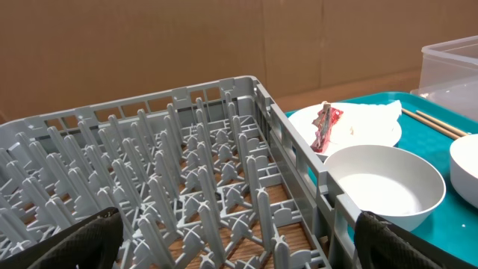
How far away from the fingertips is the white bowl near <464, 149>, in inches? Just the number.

14.4

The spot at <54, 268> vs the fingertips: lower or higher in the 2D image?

lower

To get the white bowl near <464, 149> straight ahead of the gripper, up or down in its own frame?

down

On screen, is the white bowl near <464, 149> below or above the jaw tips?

above

